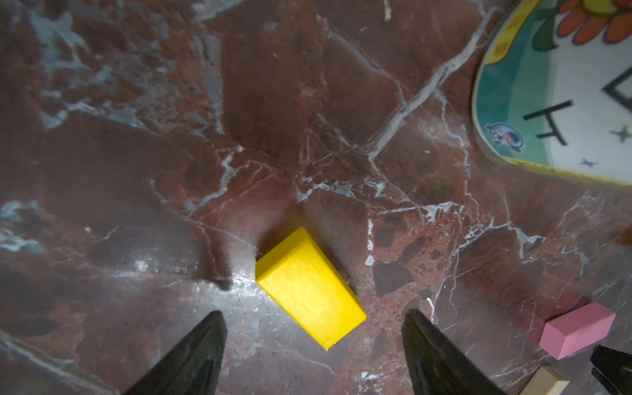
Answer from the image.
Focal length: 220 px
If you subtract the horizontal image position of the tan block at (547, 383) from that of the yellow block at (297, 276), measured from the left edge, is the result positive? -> no
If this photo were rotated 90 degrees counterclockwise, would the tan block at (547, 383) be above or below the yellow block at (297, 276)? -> above
